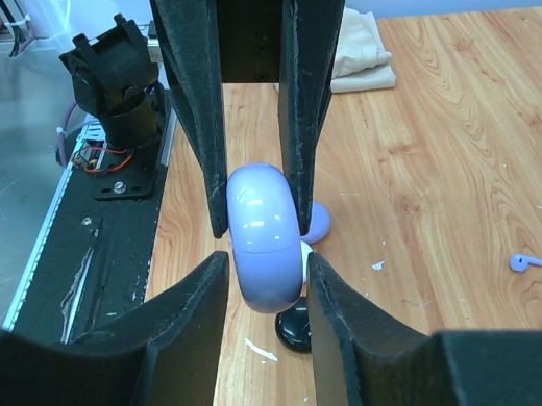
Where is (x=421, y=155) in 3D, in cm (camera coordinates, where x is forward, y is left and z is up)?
(47.8, -18.0, 5.6)

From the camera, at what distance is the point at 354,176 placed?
46.6 centimetres

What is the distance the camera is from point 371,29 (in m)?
0.630

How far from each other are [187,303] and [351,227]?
342 mm

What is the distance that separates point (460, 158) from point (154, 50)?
364mm

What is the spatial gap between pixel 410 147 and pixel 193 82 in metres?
0.412

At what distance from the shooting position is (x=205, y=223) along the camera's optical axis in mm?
439

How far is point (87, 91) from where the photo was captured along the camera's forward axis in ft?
1.358

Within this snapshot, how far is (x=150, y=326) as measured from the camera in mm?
81

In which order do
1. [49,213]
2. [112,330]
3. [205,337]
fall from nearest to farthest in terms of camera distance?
[112,330] → [205,337] → [49,213]

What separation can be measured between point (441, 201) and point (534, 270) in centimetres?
11.0

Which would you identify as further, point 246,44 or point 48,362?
point 246,44

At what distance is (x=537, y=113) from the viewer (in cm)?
50.8

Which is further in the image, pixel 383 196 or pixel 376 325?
pixel 383 196

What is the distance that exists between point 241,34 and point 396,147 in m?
0.367

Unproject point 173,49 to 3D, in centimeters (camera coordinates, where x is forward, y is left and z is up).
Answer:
(12.5, 3.0, 4.7)

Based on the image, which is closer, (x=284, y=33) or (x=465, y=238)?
(x=284, y=33)

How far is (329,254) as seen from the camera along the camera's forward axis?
1.321 feet

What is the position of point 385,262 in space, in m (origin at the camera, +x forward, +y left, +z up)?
(0.391, -0.112, -0.059)

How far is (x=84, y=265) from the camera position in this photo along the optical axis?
0.415 metres

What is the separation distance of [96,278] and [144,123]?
0.189m

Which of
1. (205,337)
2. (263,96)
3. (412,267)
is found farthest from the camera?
(263,96)

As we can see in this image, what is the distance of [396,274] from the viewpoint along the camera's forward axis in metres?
0.382
